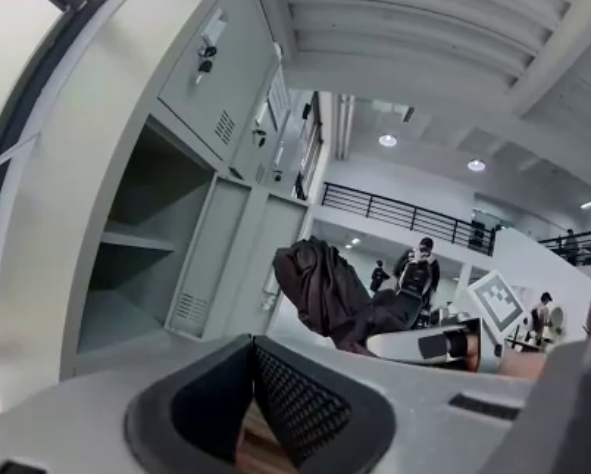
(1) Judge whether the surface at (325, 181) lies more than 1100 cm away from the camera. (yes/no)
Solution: No
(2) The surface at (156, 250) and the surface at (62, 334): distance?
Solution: 33.9 cm
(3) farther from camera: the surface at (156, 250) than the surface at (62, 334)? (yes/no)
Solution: Yes
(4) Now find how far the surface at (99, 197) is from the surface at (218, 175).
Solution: 30.4 cm
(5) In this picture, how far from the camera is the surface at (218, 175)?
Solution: 50.5 cm
